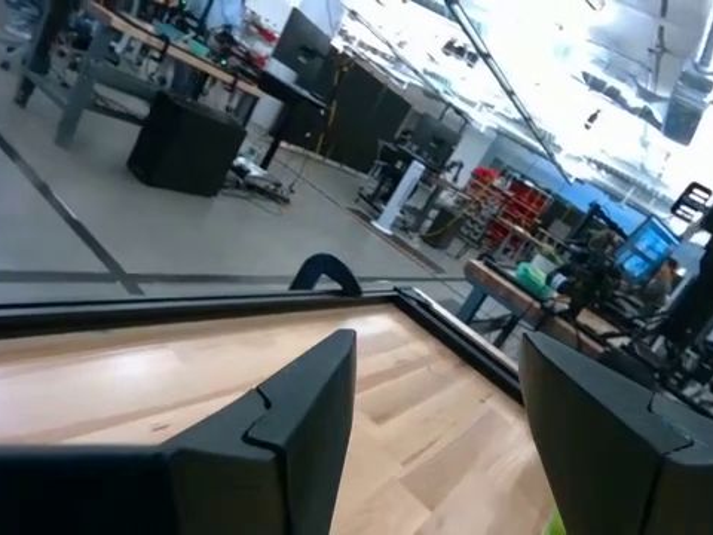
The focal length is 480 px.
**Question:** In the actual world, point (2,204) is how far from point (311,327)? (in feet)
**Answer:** 7.3

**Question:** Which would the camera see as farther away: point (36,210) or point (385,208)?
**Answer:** point (385,208)

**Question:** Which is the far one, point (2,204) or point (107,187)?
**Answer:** point (107,187)

